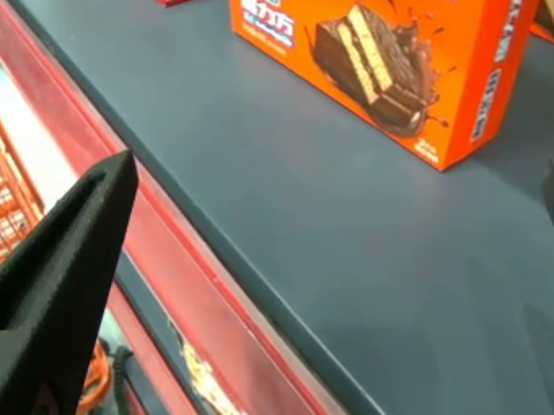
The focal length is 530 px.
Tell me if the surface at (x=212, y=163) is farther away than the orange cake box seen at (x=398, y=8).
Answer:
yes
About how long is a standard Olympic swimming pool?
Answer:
An Olympic swimming pool is 50 metres long.
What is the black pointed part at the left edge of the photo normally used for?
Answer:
It looks like a gripper finger, which is used for grasping and holding objects.
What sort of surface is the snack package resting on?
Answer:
A flat, dark grey surface with a red edge
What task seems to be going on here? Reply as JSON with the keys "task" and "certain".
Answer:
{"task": "possibly reaching for or handling a packaged snack with a gripper", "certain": false}
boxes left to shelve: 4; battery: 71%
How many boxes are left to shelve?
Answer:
4 boxes
